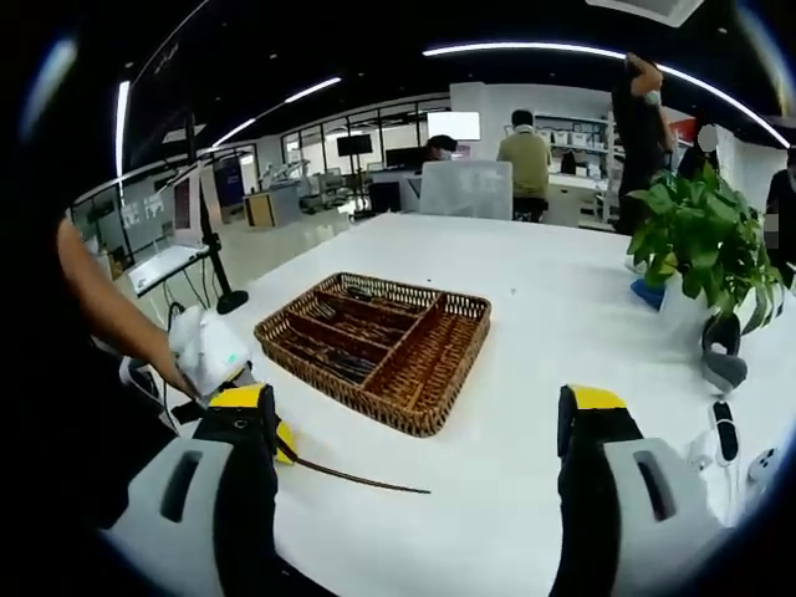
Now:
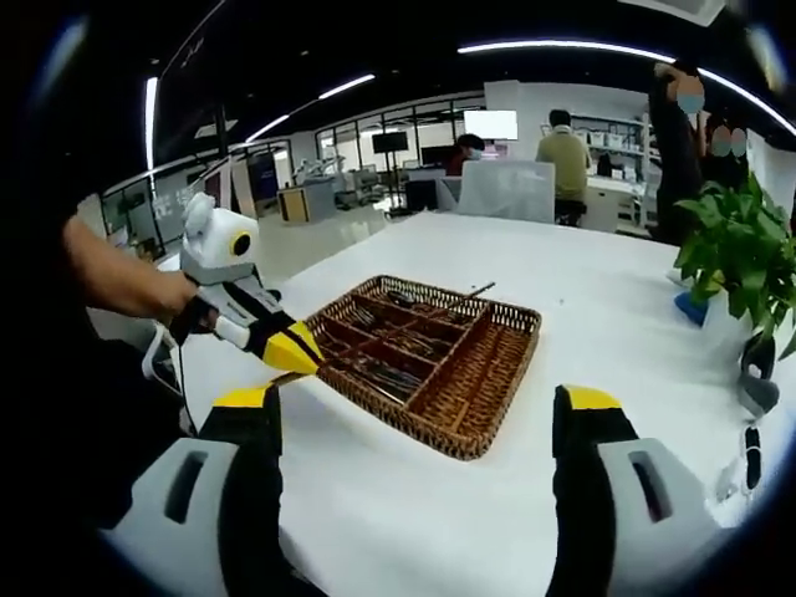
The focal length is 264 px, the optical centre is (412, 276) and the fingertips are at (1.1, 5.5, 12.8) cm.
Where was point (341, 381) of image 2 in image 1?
[305, 369]
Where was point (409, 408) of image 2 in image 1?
[365, 388]
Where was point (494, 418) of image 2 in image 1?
[444, 395]
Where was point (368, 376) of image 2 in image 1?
[330, 364]
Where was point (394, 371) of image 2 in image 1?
[354, 359]
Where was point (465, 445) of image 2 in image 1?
[419, 421]
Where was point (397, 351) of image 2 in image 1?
[355, 339]
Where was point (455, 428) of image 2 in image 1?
[410, 407]
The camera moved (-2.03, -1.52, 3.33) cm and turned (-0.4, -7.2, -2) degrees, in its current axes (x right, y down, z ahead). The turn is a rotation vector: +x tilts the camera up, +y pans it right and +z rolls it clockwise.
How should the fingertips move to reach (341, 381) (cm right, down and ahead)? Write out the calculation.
In image 1: (305, 369)
Lens distortion: small
Corrected for the turn = (305, 369) rotated by (0.4, 7.2, 2) degrees = (339, 360)
Shift in y = 360 − 381 = -21 px
Pixels from centre = 360 − 276 = 84 px
Depth = (focal length × move down − pixels from centre × move ahead) / shift = (264 × (-1.52) − 84 × 3.33) / (-21) = (-401.28 − 279.72) / (-21) = -681 / (-21) = 32.4 cm
Right of the camera ≈ -9.5 cm
Down from the camera ≈ 14.0 cm
Offset = (right, down, depth) − fingertips = (-9.5, 14.0, 32.4) − (1.1, 5.5, 12.8) = (-10.6, 8.5, 19.6) cm
If I closed now, would that point be between the fingertips? no
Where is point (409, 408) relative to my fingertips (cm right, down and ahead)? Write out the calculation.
In image 1: (365, 388)
Lens distortion: too large to triangulate
Estimated depth ≈ 27.1 cm
Right of the camera ≈ -0.3 cm
Down from the camera ≈ 14.9 cm
Offset = (right, down, depth) − fingertips = (-0.3, 14.9, 27.1) − (1.1, 5.5, 12.8) = (-1.4, 9.4, 14.3) cm
If I closed now, would that point be between the fingertips? no
